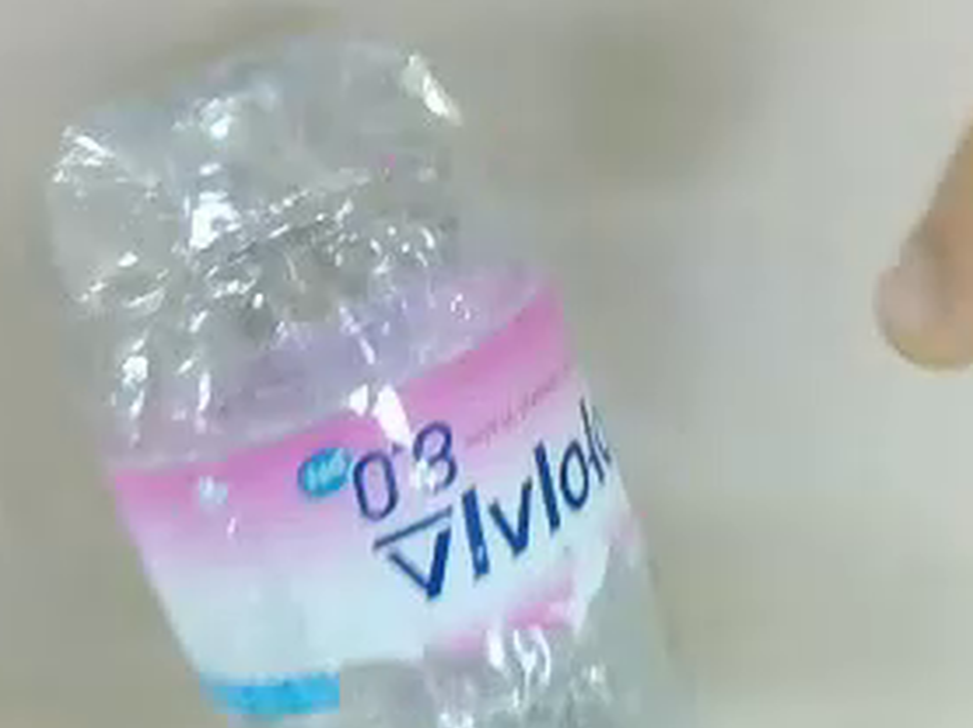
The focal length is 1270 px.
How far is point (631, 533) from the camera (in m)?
0.146
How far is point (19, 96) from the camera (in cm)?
16.0
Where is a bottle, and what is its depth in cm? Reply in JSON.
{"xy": [351, 428], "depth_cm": 12.4}
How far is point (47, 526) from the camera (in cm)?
18.1
